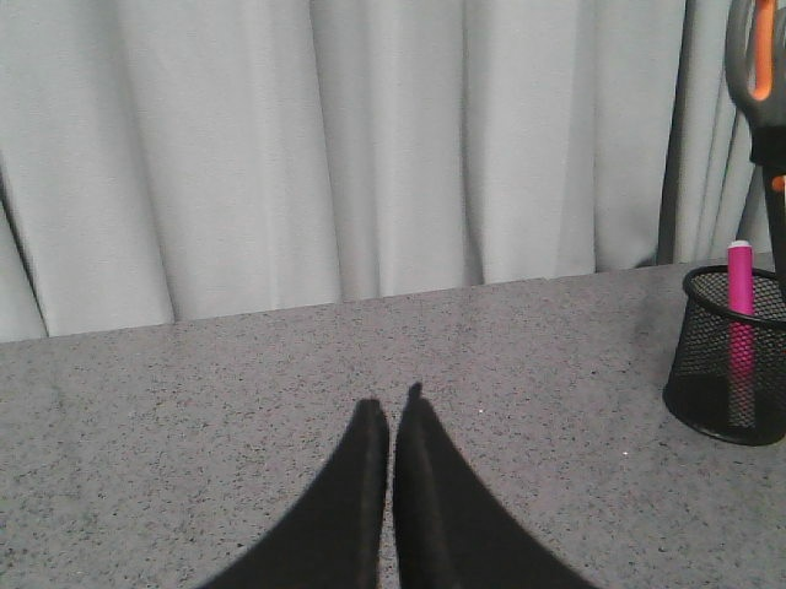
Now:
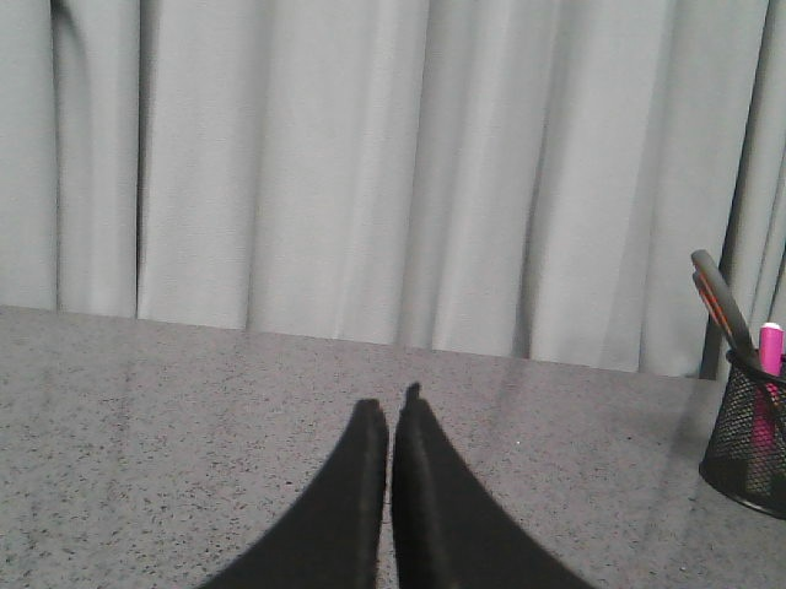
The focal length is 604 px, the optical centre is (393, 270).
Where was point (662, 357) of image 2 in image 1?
[618, 248]
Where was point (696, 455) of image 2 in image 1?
[662, 378]
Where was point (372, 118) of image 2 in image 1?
[257, 61]
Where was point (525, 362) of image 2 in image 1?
[478, 290]
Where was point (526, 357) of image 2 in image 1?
[479, 281]
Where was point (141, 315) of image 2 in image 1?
[52, 331]
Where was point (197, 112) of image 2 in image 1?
[41, 93]
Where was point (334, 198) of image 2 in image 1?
[237, 158]
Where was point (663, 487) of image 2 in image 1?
[632, 433]
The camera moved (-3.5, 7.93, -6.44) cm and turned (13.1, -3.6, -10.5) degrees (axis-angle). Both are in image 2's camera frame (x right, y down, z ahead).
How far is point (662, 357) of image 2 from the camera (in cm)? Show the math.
Match in image 1: (618, 248)
Lens distortion: small
Corrected for the turn = (618, 248) rotated by (-13.1, 3.6, 10.5) degrees = (656, 436)
Shift in y = 436 - 357 = 79 px
Pixels from centre = 436 - 270 = 166 px
Depth = (focal length * move down - pixels from centre * move ahead) / shift = (604 * 7.93 - 166 * (-6.44)) / 79 = (4789.72 - (-1069.04)) / 79 = 5858.76 / 79 = 74.2 cm
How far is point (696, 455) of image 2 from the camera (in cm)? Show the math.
Match in image 1: (662, 378)
Lens distortion: small
Corrected for the turn = (662, 378) rotated by (-13.1, 3.6, 10.5) degrees = (693, 593)
Shift in y = 593 - 455 = 138 px
Pixels from centre = 593 - 270 = 323 px
Depth = (focal length * move down - pixels from centre * move ahead) / shift = (604 * 7.93 - 323 * (-6.44)) / 138 = (4789.72 - (-2080.12)) / 138 = 6869.84 / 138 = 49.8 cm
